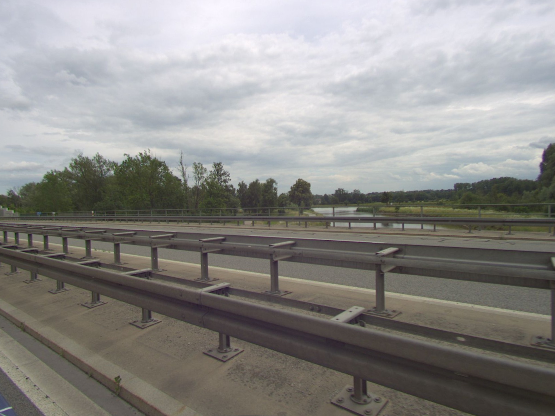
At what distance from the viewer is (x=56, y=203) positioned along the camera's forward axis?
223ft

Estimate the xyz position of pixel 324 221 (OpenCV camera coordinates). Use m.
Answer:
(2.47, 0.67, 18.63)

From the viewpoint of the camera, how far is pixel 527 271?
9.08 feet

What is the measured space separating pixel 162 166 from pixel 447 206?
177 ft

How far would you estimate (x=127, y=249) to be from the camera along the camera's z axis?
10.2 metres

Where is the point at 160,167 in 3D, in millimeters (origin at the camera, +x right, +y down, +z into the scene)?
(-21349, -7198, 61454)

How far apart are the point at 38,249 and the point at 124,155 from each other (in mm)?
55619

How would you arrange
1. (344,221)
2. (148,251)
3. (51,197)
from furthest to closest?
(51,197)
(344,221)
(148,251)

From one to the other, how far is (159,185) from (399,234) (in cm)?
5196

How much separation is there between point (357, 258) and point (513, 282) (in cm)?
131

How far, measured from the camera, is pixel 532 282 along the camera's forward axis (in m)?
3.12

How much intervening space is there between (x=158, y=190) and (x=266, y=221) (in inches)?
1831

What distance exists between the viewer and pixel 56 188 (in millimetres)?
68126

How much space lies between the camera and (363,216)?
17.3 meters

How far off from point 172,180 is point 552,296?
202ft

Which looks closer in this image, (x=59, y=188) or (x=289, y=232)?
(x=289, y=232)

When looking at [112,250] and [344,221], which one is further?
[344,221]

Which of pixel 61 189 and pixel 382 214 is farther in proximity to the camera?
pixel 61 189

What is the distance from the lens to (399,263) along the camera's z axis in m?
3.35

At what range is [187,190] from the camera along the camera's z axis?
63.1 meters

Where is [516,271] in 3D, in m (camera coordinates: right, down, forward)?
(1.83, 0.48, 2.82)

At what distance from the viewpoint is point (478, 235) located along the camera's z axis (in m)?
14.3

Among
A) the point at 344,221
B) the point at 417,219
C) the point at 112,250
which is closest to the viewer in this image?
the point at 112,250
